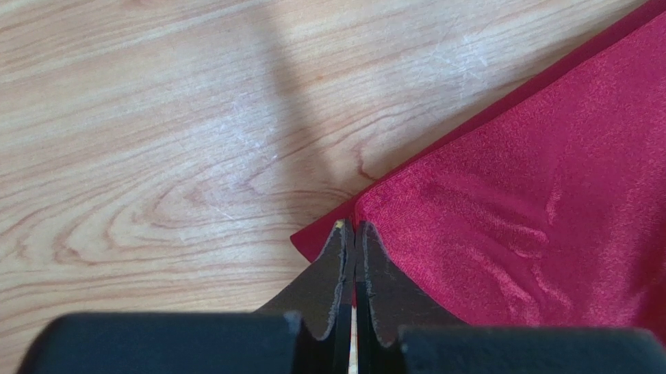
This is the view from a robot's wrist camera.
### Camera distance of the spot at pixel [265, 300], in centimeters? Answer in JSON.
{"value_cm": 18}

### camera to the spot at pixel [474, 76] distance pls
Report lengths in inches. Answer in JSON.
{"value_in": 6}

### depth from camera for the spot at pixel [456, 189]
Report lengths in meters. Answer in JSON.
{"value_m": 0.16}

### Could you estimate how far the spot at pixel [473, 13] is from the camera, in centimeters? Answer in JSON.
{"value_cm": 14}

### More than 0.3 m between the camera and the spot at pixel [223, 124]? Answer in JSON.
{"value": false}

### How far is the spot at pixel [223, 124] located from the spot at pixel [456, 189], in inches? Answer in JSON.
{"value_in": 3}

